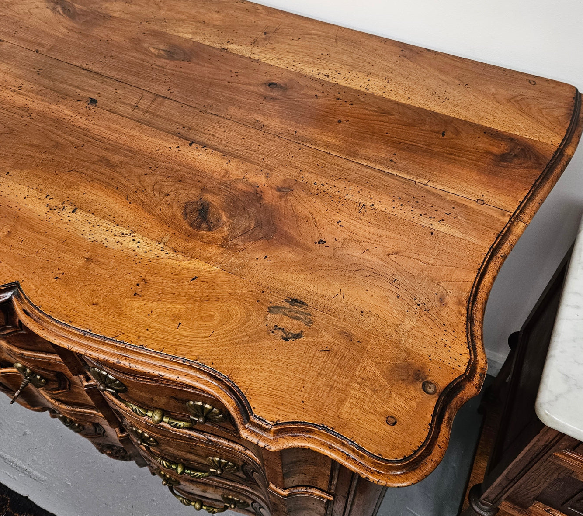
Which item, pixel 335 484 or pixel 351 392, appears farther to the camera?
pixel 335 484

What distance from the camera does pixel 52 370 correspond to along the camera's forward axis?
879 mm

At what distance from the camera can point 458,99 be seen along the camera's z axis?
77cm

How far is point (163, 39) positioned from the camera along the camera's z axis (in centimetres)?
86

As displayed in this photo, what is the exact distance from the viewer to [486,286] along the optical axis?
577 millimetres

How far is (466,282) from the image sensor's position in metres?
0.58

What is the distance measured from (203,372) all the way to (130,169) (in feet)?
1.06

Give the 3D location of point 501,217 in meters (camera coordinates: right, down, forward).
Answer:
(0.27, -0.05, 0.64)

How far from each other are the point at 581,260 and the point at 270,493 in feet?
2.01

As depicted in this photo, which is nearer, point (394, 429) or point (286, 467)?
point (394, 429)

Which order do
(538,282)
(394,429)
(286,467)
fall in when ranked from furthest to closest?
(538,282)
(286,467)
(394,429)

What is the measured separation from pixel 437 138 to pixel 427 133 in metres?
0.02

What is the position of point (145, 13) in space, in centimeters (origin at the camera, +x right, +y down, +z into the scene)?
(-27, -45, 91)

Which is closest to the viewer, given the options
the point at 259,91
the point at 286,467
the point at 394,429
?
the point at 394,429

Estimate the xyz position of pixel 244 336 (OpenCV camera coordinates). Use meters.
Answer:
(-0.05, 0.09, 0.54)

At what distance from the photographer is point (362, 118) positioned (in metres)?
0.75

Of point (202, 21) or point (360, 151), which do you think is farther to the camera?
point (202, 21)

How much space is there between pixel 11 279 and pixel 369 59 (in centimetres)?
64

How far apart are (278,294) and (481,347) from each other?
23 centimetres

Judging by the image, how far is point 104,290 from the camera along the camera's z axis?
0.58 m

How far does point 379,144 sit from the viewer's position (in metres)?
0.72

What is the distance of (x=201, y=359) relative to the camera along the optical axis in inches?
20.8

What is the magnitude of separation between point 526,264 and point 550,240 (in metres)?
0.09
